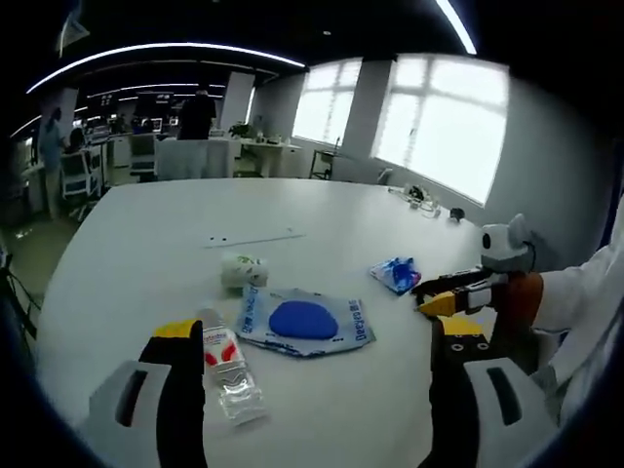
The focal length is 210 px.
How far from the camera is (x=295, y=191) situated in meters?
0.96

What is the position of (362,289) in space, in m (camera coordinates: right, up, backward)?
(0.098, -0.127, -0.431)

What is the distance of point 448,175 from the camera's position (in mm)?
1974

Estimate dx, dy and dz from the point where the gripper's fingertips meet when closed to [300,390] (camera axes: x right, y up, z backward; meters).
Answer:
(-0.019, -0.158, -0.085)

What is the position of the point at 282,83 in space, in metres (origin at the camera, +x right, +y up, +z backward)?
(-0.976, 4.095, -4.570)

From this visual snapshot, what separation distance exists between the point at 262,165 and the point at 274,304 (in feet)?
13.22

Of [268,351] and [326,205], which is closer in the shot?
[268,351]

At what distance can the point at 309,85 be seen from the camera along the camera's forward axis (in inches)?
148.54

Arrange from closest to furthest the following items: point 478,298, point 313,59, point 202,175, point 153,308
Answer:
1. point 478,298
2. point 153,308
3. point 202,175
4. point 313,59

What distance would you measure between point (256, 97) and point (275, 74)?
1722 mm

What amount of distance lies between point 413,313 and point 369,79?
341.7cm

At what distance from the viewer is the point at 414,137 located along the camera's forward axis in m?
2.23

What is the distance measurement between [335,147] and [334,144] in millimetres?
137

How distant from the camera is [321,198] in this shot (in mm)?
950

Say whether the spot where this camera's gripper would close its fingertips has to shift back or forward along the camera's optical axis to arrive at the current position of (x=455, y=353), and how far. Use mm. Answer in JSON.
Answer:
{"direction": "back", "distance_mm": 63}

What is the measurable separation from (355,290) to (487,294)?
0.915 feet

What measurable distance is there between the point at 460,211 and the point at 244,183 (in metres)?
1.54

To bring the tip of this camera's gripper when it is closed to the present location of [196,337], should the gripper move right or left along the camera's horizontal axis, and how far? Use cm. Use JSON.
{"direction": "left", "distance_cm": 5.5}

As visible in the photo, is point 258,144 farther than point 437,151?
Yes

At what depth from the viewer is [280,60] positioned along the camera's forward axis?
3332 millimetres

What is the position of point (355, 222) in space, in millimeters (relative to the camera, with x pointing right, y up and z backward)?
(143, 32, -770)

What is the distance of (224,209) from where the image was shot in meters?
0.64

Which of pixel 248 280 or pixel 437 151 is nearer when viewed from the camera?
pixel 248 280

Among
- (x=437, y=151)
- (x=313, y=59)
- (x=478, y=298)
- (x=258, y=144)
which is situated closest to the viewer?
(x=478, y=298)

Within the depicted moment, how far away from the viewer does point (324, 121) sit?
3562 millimetres

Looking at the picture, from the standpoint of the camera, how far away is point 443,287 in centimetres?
26.6

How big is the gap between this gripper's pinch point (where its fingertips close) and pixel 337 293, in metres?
0.29
